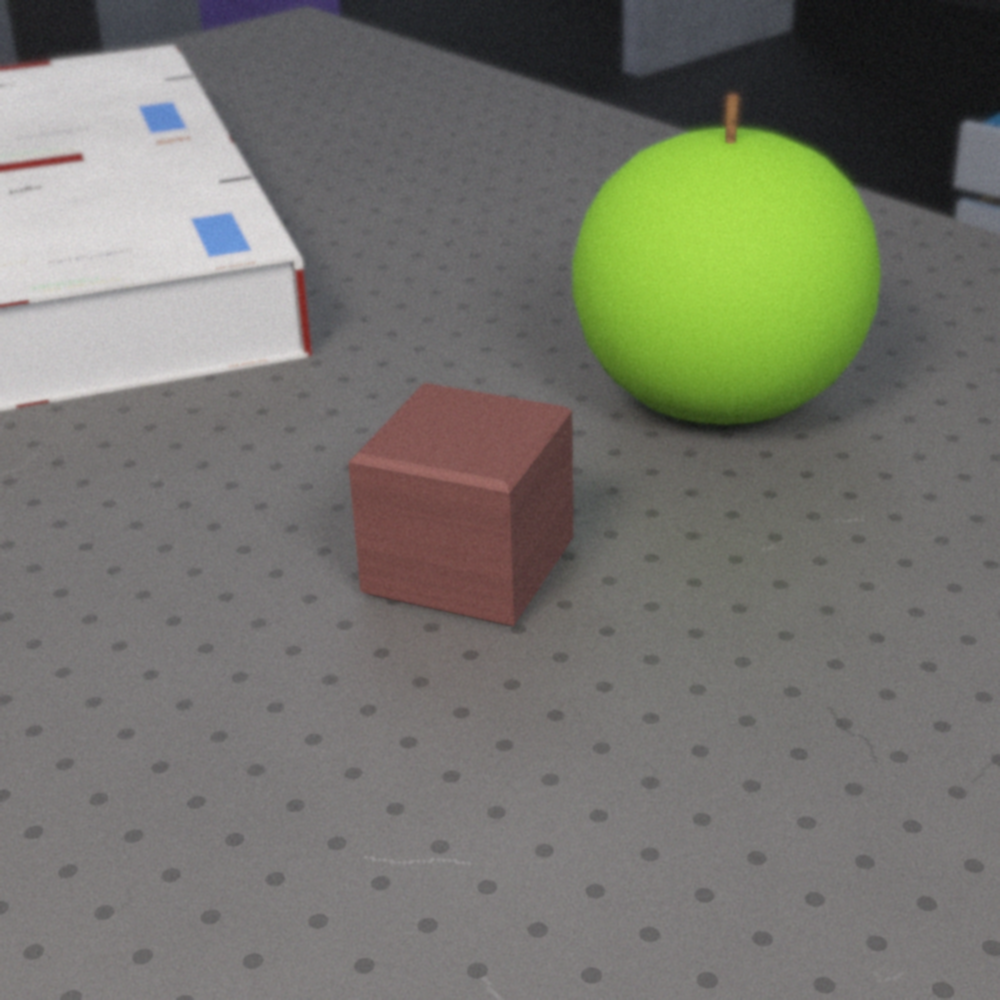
Measured point to point, the point at (415, 561) and the block near (464, 502) are 1.9 cm apart.
Of the block near (464, 502) and the point at (115, 98), the more distant from the viewpoint is the point at (115, 98).
The point at (439, 106) sits 57.5 cm from the camera.
A straight line from the point at (439, 106) to the point at (209, 223) would be 18.0 cm long.
In this image, the depth of the point at (154, 249) is roughly 40.4 cm.
Of the point at (42, 655) and the point at (209, 223), the shallower in depth is the point at (42, 655).
